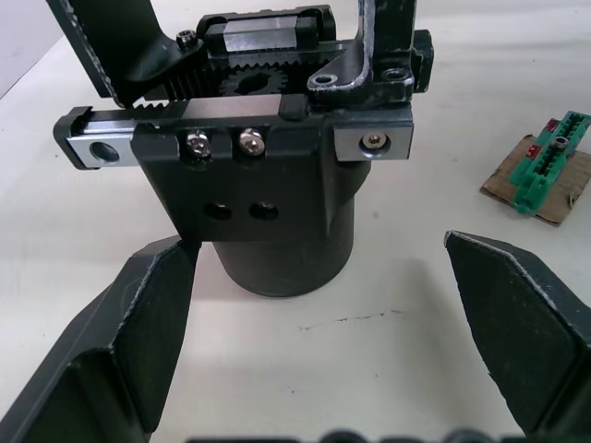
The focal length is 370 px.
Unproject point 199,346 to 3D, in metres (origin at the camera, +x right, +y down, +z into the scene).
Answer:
(-0.028, 0.038, 0.108)

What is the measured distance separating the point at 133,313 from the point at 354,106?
0.06 meters

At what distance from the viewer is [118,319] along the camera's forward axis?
62mm

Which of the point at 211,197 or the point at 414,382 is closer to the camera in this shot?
the point at 211,197

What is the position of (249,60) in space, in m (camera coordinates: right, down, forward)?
(-0.011, -0.040, 0.090)

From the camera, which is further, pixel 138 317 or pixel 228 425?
pixel 228 425

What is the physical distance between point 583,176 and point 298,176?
0.12 meters

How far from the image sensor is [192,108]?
0.225 feet

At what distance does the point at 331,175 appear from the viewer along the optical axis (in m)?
0.07

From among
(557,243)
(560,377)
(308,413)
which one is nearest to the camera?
(560,377)

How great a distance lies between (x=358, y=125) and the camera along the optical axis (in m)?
0.07

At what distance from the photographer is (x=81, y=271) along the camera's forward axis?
0.423 feet

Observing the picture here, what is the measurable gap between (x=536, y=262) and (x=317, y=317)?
0.06 meters

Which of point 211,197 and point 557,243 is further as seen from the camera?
point 557,243

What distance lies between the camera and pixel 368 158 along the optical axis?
0.07m

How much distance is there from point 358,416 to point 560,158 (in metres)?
0.11

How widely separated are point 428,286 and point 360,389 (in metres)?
0.04

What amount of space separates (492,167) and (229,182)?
11.6 centimetres

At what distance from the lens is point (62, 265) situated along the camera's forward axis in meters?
0.13

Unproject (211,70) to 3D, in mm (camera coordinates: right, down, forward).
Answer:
(-21, -38, 91)

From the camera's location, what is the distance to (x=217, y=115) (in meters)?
0.07

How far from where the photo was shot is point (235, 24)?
0.300 feet

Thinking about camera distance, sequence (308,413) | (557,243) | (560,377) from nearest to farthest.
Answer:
(560,377), (308,413), (557,243)
